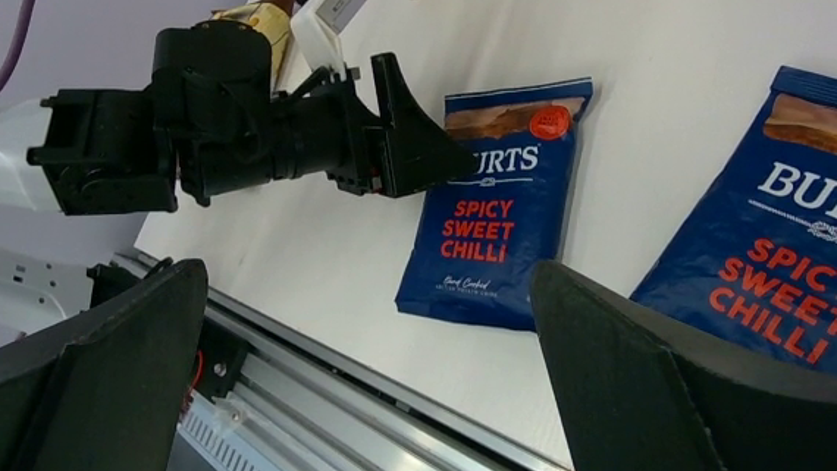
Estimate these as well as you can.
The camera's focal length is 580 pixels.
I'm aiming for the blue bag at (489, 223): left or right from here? right
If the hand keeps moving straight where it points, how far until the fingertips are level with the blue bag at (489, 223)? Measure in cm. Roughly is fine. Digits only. 18
